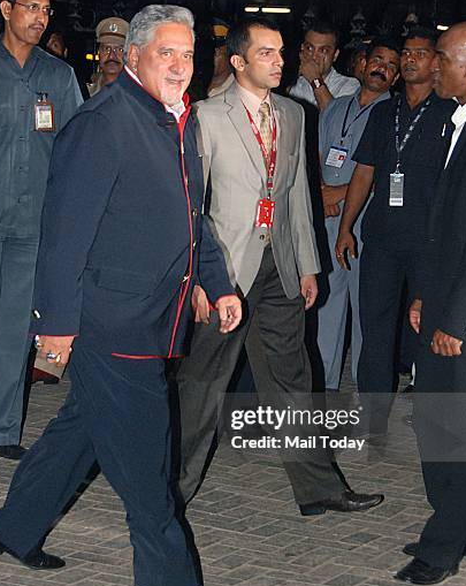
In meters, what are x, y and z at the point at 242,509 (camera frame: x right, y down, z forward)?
(0.04, 1.02, 6.45)

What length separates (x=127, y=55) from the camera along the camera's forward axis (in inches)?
194

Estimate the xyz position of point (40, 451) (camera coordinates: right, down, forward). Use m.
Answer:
(-0.75, 0.62, 5.36)

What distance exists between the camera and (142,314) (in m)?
4.87

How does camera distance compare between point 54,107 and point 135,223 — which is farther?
point 54,107

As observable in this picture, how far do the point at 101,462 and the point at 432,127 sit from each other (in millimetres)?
3550

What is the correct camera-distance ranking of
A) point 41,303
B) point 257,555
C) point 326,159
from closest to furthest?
point 41,303, point 257,555, point 326,159

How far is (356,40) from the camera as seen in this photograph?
14791 mm

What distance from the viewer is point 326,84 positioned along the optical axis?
978 cm

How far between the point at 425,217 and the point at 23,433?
258cm

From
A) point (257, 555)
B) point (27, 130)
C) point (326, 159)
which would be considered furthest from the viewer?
point (326, 159)

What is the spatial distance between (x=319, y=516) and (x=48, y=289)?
221 centimetres

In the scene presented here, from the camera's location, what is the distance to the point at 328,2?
20013mm

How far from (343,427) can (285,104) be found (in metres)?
2.30

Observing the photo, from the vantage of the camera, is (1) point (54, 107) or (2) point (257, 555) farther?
(1) point (54, 107)

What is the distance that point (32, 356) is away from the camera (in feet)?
30.8

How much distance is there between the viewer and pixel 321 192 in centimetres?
904

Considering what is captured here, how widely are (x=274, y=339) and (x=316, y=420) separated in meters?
1.89

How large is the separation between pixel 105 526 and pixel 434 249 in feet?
6.23

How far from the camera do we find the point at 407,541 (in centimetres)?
603

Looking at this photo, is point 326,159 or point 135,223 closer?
point 135,223

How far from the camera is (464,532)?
18.0 feet

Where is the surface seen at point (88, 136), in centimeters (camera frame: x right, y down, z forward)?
(-50, -54, 473)
